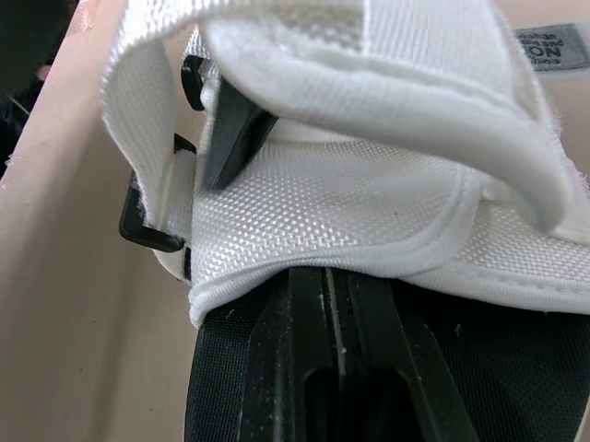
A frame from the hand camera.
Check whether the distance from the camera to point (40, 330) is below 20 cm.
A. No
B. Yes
B. Yes
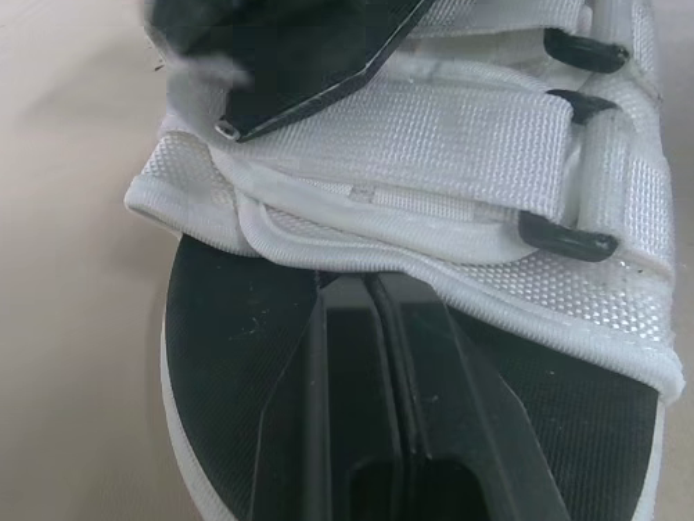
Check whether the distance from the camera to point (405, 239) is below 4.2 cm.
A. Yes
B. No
B. No
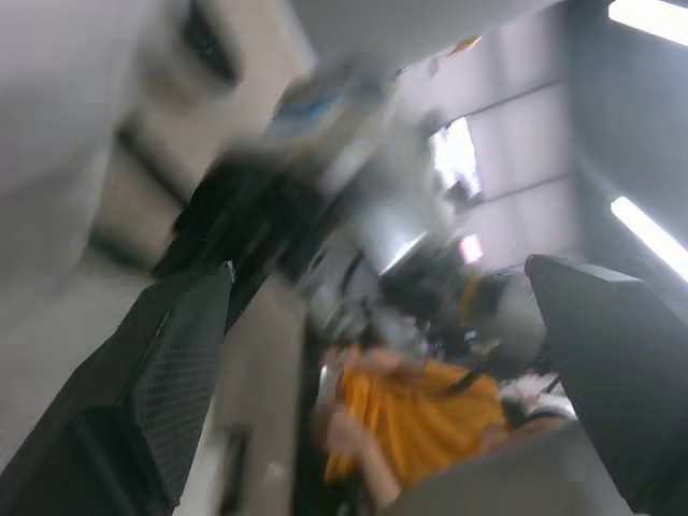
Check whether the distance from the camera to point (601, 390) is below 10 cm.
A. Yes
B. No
A. Yes
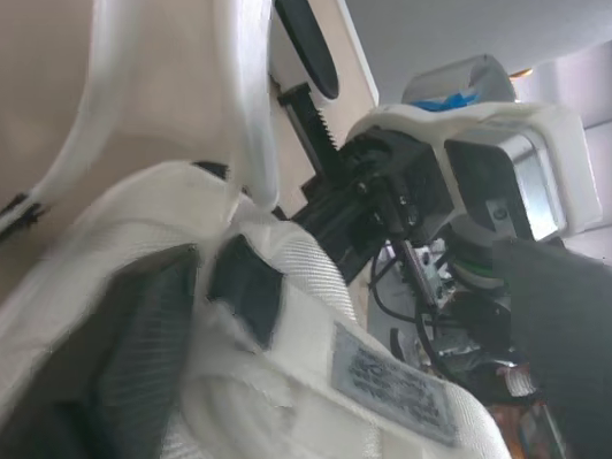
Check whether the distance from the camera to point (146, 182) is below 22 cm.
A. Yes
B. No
A. Yes
